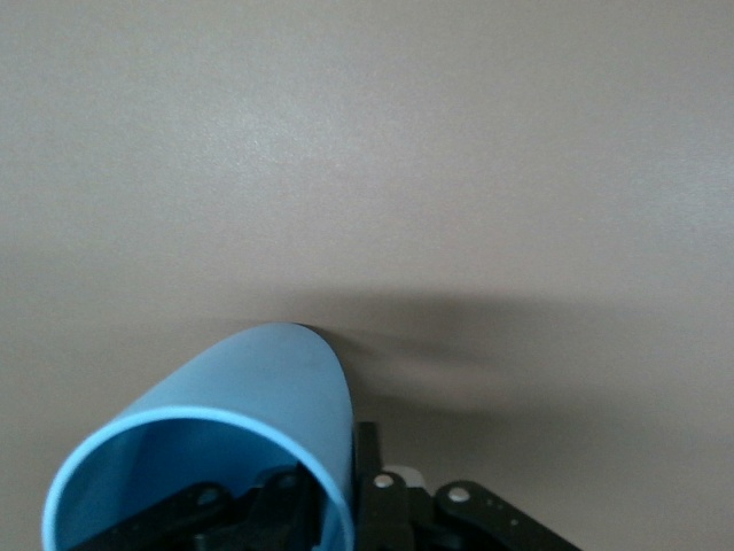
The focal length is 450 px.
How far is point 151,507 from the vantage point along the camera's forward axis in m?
0.106

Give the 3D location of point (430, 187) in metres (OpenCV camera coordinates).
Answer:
(0.028, -0.043, 0.206)

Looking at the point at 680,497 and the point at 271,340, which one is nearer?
the point at 271,340

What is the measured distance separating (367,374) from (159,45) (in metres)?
0.178

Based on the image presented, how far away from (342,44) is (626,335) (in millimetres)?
192

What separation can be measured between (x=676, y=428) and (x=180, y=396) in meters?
0.235

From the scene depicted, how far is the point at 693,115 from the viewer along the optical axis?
0.657 ft

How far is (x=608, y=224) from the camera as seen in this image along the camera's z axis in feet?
0.680

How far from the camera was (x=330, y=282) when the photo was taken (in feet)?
0.706

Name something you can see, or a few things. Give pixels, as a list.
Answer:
- blue cup [246,429]

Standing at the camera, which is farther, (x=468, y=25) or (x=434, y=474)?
(x=434, y=474)

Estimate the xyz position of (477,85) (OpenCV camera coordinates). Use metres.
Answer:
(0.048, -0.088, 0.199)

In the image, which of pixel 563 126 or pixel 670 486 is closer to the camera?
pixel 563 126

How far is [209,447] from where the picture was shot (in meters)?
0.184

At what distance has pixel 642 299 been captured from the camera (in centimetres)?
21.3

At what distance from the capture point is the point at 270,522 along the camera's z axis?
94mm

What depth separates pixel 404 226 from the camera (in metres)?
0.210

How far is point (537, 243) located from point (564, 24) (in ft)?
0.318
